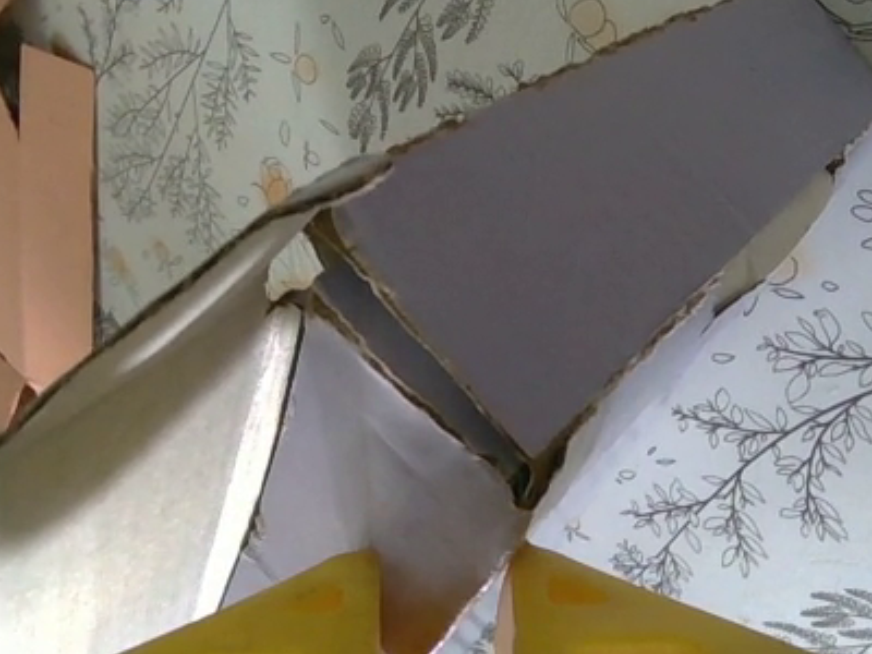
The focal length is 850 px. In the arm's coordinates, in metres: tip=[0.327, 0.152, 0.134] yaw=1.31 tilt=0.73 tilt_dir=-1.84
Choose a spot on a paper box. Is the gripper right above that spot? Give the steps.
Paper box: at (245, 439)
Spot straight below the gripper: (444, 598)
Offset right in the picture ≈ -0.021 m
Offset up in the picture ≈ 0.016 m
Picture right, in the arm's axes = (cos(yaw), sin(yaw)) = (cos(1.31), sin(1.31)) = (0.258, 0.966)
Picture up, in the arm's axes = (-sin(yaw), cos(yaw)) = (-0.966, 0.258)
Move = offset right × picture right + offset up × picture up = -0.021 × (0.258, 0.966) + 0.016 × (-0.966, 0.258) = (-0.021, -0.016) m
Target = tip + move = (0.327, 0.152) + (-0.021, -0.016) = (0.306, 0.136) m
Length of the move = √((-0.021)² + (-0.016)²) = 0.026 m
Lined up (within 0.02 m)? 0.026 ≥ 0.02, so no
